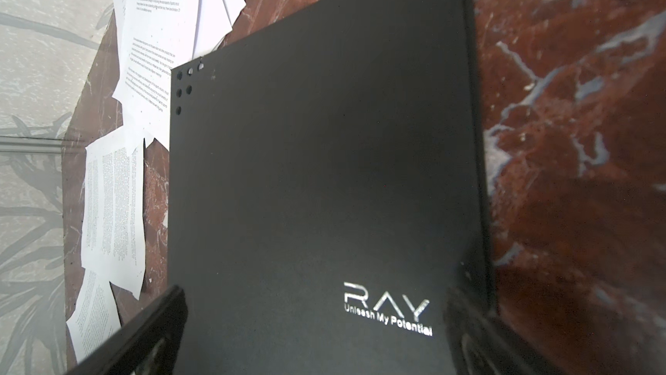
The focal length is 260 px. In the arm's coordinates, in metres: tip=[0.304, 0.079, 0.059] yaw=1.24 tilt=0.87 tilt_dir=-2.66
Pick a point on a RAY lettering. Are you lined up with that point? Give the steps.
RAY lettering: pixel (387, 306)
Spot straight below the gripper: (366, 266)
Offset right in the image ~ 0.009 m
Offset up in the image ~ -0.015 m
Image right, in the arm's axes = (cos(yaw), sin(yaw)) = (cos(1.24), sin(1.24)) = (0.325, 0.946)
Image up, in the arm's axes = (-sin(yaw), cos(yaw)) = (-0.946, 0.325)
Move = offset right * image right + offset up * image up = 0.009 * (0.325, 0.946) + (-0.015) * (-0.946, 0.325) = (0.017, 0.004) m
Target = tip + move = (0.304, 0.079) + (0.017, 0.004) = (0.321, 0.083) m
Length of the move = sqrt(0.017**2 + 0.004**2) = 0.017 m
Lined up (within 0.02 m)? 0.017 < 0.02, so yes
